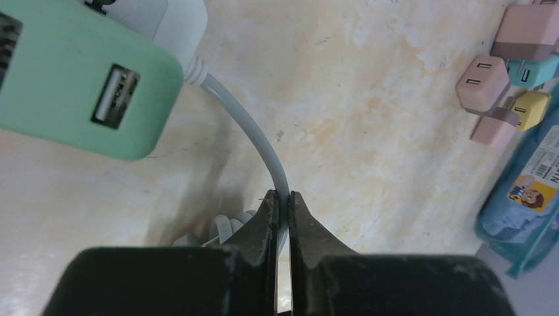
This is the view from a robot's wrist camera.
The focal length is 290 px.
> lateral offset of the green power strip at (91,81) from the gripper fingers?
Close to 4.5 centimeters to the left.
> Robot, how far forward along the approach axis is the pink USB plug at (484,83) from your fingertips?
13.7 centimeters ahead.
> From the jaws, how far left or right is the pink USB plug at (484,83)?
Close to 18.3 centimeters to the right.
